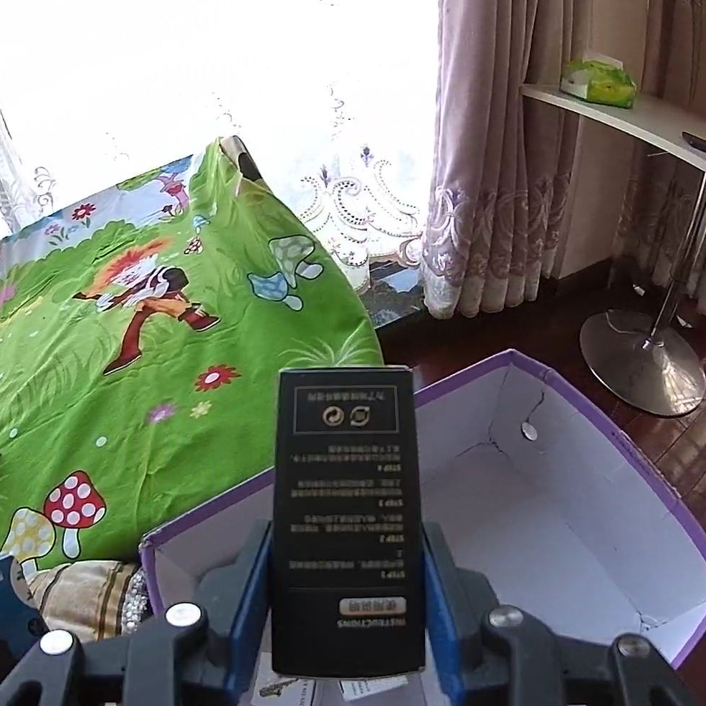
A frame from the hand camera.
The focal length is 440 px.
Left/right direction to push the tall black box at <346, 515> to the purple storage box at <613, 515>: right.
In distance from the camera, the purple storage box at <613, 515> compared with the tall black box at <346, 515> is farther.
